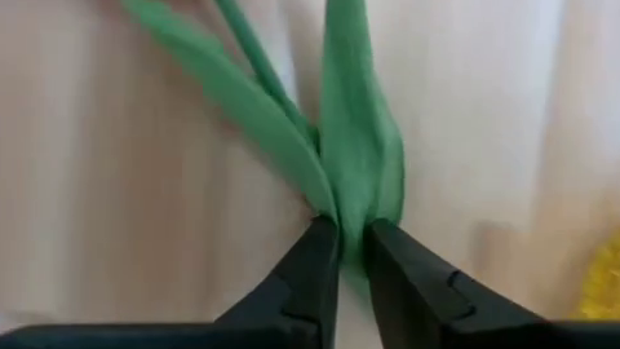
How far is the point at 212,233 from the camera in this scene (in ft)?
0.34

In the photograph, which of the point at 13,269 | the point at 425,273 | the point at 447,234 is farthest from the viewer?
the point at 447,234

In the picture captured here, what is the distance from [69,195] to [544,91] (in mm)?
135

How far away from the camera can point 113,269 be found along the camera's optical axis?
100mm

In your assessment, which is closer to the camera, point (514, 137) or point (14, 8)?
point (14, 8)

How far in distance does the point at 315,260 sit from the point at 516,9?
9.9 cm

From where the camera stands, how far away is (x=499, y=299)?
65mm

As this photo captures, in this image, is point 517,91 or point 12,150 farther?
point 517,91

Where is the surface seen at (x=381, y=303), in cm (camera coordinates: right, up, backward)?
(1.5, -2.7, -9.0)

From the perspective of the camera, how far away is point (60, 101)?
0.09m

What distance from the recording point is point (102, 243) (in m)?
0.10

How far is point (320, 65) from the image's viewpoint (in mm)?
109

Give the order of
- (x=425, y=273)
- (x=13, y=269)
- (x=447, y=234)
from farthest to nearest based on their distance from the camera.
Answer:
(x=447, y=234), (x=13, y=269), (x=425, y=273)

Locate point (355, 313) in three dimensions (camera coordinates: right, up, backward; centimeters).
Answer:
(1.3, -3.8, -11.6)

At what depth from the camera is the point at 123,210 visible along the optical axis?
3.91 inches

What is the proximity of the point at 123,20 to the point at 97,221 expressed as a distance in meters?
0.05

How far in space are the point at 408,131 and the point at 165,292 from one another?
0.08m

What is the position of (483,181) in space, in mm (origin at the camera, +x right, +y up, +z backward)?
(52, -2, -125)

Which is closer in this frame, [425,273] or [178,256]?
[425,273]

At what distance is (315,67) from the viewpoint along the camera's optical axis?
10.8cm

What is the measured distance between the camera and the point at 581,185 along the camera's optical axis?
134 millimetres

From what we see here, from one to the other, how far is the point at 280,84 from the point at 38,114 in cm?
5.5

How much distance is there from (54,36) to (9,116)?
0.067 ft
